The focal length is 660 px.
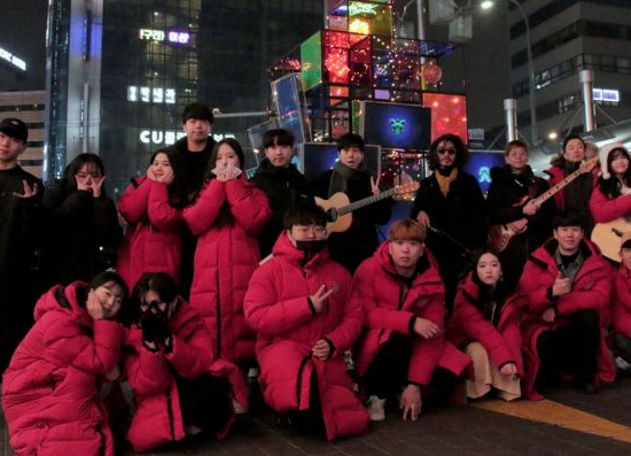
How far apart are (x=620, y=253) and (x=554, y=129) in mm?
64960

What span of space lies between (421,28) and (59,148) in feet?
181

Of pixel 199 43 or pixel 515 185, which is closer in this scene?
pixel 515 185

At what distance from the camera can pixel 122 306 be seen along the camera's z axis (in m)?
4.19

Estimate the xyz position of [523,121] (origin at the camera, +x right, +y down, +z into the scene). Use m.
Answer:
(23.53, -12.06, 73.57)

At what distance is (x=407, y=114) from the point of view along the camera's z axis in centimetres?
1059

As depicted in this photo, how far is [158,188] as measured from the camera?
4979 mm

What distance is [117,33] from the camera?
62233 millimetres

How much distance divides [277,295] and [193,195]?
1.28m

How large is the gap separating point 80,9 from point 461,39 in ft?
189

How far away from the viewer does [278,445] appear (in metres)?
4.24

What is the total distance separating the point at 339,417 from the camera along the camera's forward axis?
4228 millimetres

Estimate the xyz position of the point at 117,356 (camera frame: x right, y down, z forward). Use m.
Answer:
(-1.18, 0.77, 4.01)

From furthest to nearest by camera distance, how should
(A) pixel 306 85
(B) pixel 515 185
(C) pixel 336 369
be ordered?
(A) pixel 306 85 > (B) pixel 515 185 > (C) pixel 336 369

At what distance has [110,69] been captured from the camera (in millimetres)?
61997

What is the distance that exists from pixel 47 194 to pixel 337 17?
10.6 meters

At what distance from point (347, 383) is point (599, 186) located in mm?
3257

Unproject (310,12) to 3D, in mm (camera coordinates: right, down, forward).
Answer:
(-555, -23050, 69671)

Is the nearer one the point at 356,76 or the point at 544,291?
the point at 544,291

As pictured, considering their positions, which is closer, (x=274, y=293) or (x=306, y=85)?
(x=274, y=293)

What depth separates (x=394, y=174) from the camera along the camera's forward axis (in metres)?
11.6

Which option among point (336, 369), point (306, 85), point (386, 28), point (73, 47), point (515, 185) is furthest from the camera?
point (73, 47)

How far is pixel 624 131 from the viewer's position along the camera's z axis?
14.8m
